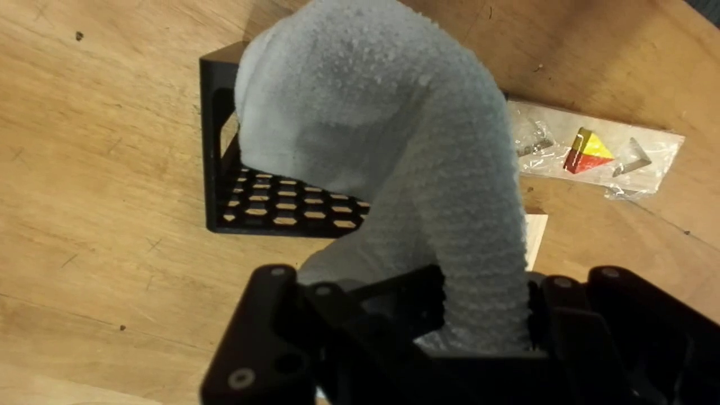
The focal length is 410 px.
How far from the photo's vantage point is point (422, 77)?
4.81 inches

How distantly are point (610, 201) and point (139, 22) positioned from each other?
0.408 metres

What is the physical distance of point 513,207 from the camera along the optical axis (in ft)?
0.403

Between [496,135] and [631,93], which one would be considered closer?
[496,135]

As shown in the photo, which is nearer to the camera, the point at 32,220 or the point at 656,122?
the point at 32,220

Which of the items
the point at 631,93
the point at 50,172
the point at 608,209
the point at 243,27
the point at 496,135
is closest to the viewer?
the point at 496,135

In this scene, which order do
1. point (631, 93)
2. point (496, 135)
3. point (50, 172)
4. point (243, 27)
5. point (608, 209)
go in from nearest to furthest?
point (496, 135), point (243, 27), point (50, 172), point (631, 93), point (608, 209)

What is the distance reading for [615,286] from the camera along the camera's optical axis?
0.117 metres

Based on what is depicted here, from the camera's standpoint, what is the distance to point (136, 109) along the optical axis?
294 millimetres

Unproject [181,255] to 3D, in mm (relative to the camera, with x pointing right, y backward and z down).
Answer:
(-152, -348, 43)

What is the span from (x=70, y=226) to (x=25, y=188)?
0.131 feet

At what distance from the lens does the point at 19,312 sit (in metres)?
0.352

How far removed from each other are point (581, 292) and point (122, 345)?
39.9 centimetres

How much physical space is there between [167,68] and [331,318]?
0.254 m

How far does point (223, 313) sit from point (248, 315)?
0.992 ft

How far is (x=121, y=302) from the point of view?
360 mm

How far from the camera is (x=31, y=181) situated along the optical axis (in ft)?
1.007

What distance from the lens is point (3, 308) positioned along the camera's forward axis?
34.8 cm

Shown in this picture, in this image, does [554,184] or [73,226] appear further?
[554,184]

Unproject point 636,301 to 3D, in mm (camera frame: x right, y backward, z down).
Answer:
(73, -111, 26)

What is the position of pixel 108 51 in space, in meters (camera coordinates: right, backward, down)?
(-0.170, -0.277, -0.103)

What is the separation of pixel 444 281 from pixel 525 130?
238 millimetres

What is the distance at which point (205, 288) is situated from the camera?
365mm
